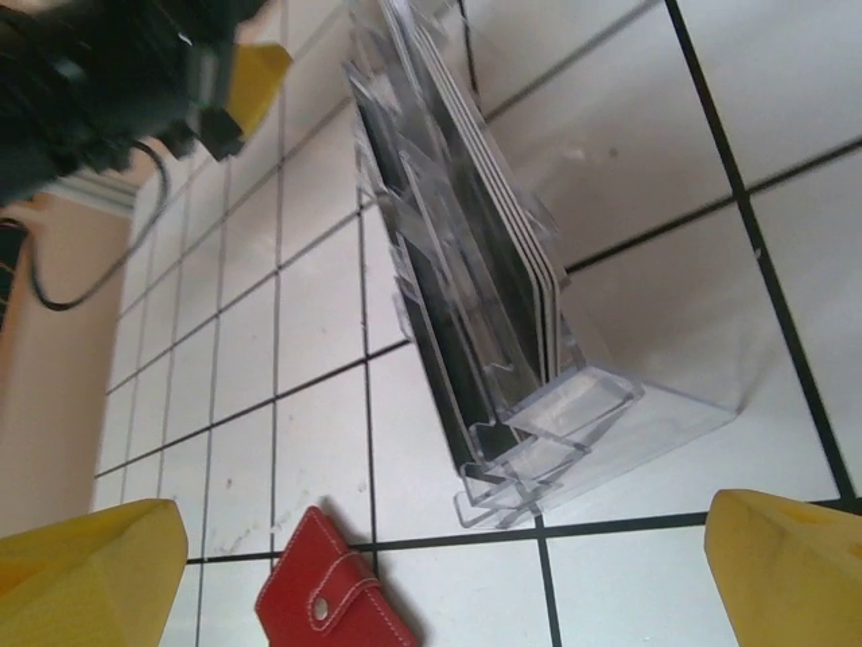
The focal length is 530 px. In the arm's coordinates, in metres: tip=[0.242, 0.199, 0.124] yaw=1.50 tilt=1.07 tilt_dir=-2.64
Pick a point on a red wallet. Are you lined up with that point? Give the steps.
Red wallet: at (321, 599)
Going straight down, the gripper lands at: (695, 522)
Error right in the image: about -0.175 m
Error up in the image: about -0.030 m
Image right, in the arm's axes = (cos(yaw), sin(yaw)) = (cos(1.50), sin(1.50)) = (0.071, 0.997)
Image up, in the arm's axes = (-sin(yaw), cos(yaw)) = (-0.997, 0.071)
Move = error right * image right + error up * image up = -0.175 * (0.071, 0.997) + (-0.030) * (-0.997, 0.071) = (0.017, -0.177) m
Goal = tip + move = (0.242, 0.199) + (0.017, -0.177) = (0.259, 0.022) m
Distance to move = sqrt(0.017^2 + (-0.177)^2) = 0.178 m
Lined up (within 0.02 m)? 0.178 >= 0.02, so no
